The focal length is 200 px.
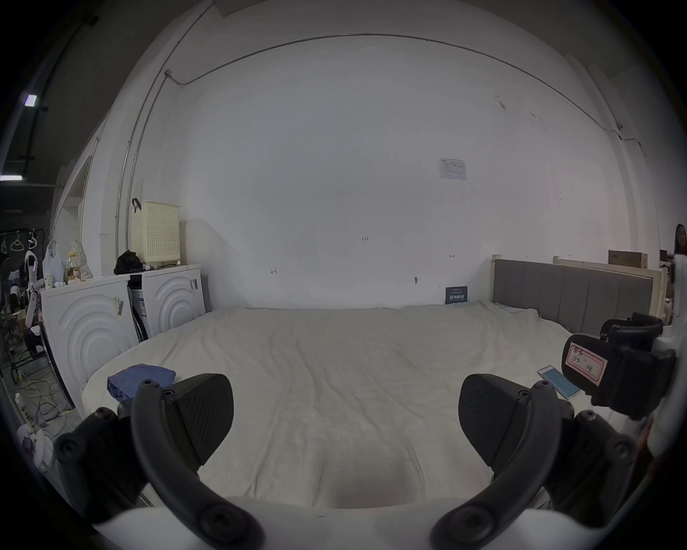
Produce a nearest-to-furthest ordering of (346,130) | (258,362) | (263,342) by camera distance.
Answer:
(258,362), (263,342), (346,130)

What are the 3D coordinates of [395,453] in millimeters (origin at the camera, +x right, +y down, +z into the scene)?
(98, 341, 287)

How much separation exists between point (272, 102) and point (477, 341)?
6.989ft

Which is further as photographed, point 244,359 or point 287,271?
point 287,271

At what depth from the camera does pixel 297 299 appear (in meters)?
1.394

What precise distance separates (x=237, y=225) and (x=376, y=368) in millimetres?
1383

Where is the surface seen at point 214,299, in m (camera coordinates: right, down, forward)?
(-1.075, 0.198, 1.465)

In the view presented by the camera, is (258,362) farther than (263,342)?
No

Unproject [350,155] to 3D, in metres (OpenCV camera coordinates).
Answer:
(0.047, -0.837, 1.265)

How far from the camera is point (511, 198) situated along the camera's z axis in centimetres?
117.1

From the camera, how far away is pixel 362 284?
1.348 metres

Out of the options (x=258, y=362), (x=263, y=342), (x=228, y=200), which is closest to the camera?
(x=258, y=362)

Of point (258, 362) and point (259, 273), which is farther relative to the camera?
point (259, 273)

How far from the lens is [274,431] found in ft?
1.136

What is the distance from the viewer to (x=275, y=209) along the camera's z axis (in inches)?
52.99

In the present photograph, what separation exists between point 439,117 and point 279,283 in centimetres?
177.1

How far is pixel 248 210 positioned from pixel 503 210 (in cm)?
193.4

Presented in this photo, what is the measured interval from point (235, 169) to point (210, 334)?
1249 millimetres

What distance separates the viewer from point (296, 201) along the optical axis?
1.329 meters

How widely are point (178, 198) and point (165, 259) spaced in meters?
0.683

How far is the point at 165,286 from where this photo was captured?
0.951 meters

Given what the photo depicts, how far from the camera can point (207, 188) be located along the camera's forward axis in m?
1.368

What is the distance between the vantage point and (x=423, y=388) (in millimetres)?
478
